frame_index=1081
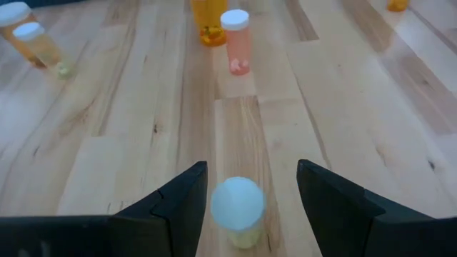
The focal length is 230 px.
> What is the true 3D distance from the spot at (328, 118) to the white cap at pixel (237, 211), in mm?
My estimate is 140 millimeters.
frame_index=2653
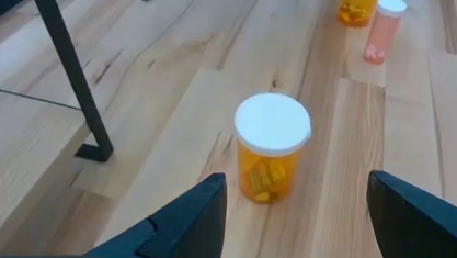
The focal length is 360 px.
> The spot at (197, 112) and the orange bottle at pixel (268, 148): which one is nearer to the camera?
Should be the orange bottle at pixel (268, 148).
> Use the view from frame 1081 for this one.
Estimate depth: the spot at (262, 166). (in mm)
Estimated at 188 millimeters.
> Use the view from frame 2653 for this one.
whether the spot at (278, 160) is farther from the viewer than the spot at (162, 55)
no
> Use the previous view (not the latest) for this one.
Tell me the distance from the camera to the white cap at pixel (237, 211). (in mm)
It's about 109 millimeters away.
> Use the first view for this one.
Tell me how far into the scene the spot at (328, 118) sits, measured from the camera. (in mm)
210 millimeters from the camera.
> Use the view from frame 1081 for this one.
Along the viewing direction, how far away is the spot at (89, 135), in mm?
Looks like 228 millimeters.
